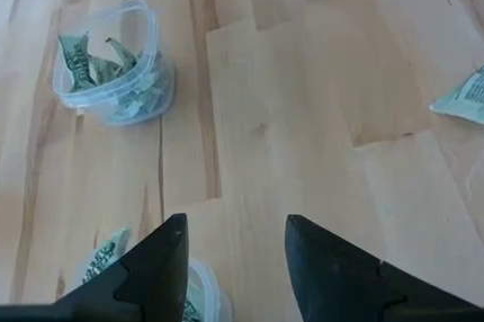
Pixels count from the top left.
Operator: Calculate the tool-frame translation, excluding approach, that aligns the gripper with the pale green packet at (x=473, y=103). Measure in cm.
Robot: 13.8 cm to the right and 2.0 cm up
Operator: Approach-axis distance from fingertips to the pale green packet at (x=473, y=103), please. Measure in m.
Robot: About 0.104 m
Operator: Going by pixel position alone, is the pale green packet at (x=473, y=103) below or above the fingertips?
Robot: Above
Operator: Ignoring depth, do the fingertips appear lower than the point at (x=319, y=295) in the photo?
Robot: No
